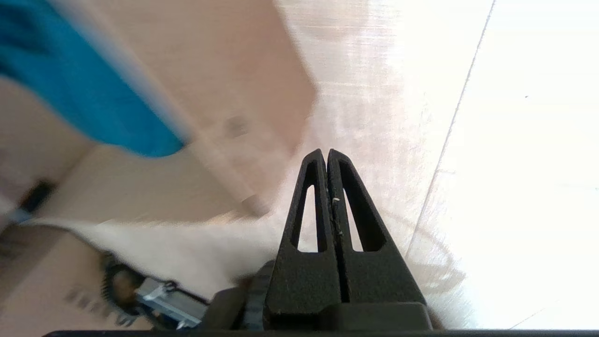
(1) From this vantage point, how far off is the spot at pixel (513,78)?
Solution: It's roughly 19.8cm from the lens.
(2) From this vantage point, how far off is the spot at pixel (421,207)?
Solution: It's roughly 32.7cm from the lens.
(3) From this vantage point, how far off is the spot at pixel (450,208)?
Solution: It's roughly 31.5cm from the lens.
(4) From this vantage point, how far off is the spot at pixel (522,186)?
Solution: It's roughly 26.7cm from the lens.
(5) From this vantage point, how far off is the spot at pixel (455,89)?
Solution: It's roughly 21.5cm from the lens.
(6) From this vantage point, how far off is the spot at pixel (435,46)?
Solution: It's roughly 19.5cm from the lens.
